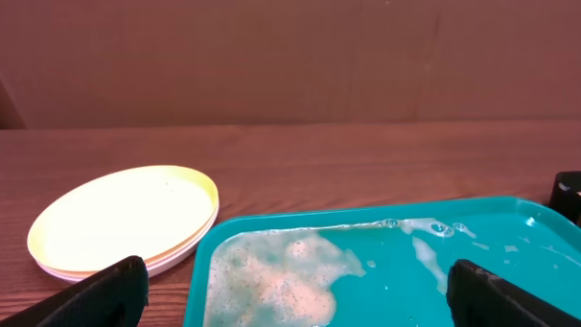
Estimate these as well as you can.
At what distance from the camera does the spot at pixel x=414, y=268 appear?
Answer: Maybe 307mm.
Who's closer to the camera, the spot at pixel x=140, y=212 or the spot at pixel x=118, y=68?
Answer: It looks like the spot at pixel x=140, y=212 is nearer.
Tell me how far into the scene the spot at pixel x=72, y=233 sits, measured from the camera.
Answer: It's 337mm away.
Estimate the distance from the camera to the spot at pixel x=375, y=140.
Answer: Somewhere near 566mm.
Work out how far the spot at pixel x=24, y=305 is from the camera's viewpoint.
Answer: The spot at pixel x=24, y=305 sits about 277mm away.
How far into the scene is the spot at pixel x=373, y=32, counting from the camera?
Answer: Maybe 546mm.
